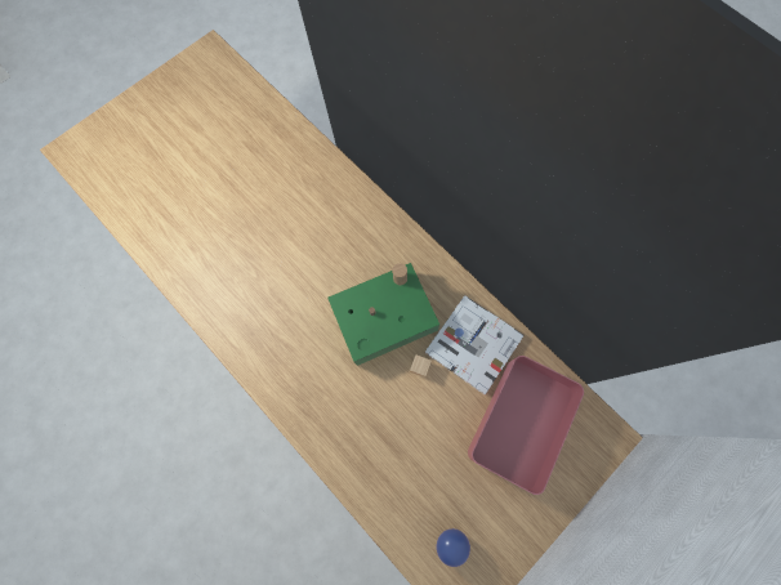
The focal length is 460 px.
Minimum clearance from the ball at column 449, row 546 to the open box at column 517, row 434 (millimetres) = 129 mm
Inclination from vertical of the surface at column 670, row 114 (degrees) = 0°
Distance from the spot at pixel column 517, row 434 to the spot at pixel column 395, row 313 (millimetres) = 372 mm
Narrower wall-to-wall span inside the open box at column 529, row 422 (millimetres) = 152 mm
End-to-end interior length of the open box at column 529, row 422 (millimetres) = 237 mm
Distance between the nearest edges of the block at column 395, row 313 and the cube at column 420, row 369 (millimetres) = 35 mm
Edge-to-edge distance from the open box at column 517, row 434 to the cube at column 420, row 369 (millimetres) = 151 mm
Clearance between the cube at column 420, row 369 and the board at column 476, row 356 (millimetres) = 10 mm
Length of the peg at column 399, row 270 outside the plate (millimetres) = 57 mm
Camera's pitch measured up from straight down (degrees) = 16°
